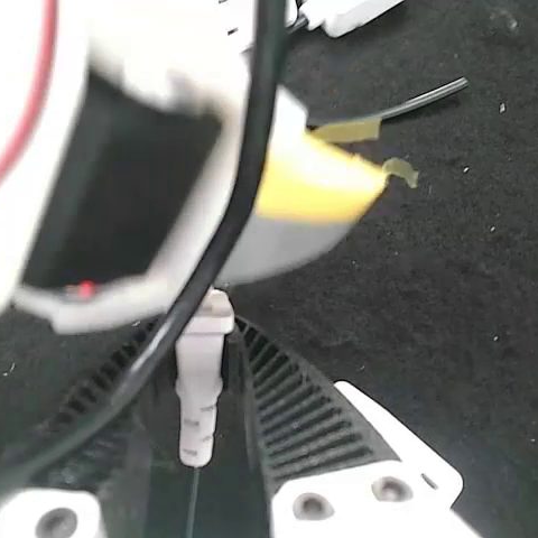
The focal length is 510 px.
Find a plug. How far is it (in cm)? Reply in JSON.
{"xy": [196, 414], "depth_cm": 12.4}
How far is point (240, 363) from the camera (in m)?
0.114
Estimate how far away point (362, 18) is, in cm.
23.9
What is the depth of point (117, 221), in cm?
7.1
